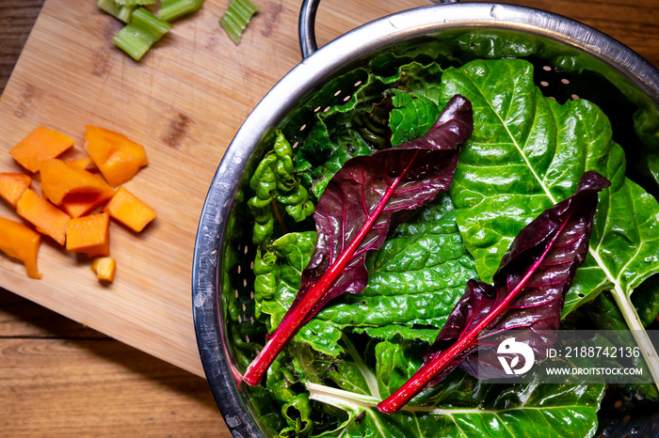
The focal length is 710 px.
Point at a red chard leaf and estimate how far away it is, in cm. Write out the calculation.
Pixel: (367, 217)
Opposite edges: (243, 378), (463, 99)
Apparent size = √((463 - 243)² + (378 - 99)²) = 355 px
Actual size ≈ 17.5 cm
Depth = focal length · actual size / apparent size = 710 · 17.5 / 355 = 35.0 cm
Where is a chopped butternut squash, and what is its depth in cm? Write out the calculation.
Pixel: (70, 181)
Opposite edges: (41, 176), (113, 189)
Apparent size = √((113 - 41)² + (189 - 176)²) = 73 px
Actual size ≈ 4.4 cm
Depth = focal length · actual size / apparent size = 710 · 4.4 / 73 = 42.8 cm
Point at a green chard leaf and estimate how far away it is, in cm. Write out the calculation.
Pixel: (390, 289)
Opposite edges: (256, 305), (473, 264)
Apparent size = √((473 - 256)² + (305 - 264)²) = 221 px
Actual size ≈ 11.2 cm
Depth = focal length · actual size / apparent size = 710 · 11.2 / 221 = 36.0 cm
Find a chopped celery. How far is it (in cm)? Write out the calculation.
Pixel: (140, 33)
Opposite edges: (121, 49), (158, 18)
Apparent size = √((158 - 121)² + (49 - 18)²) = 48 px
Actual size ≈ 3.0 cm
Depth = focal length · actual size / apparent size = 710 · 3.0 / 48 = 44.4 cm
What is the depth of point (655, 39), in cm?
46.5
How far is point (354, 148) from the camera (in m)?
0.375
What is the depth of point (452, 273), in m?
0.363
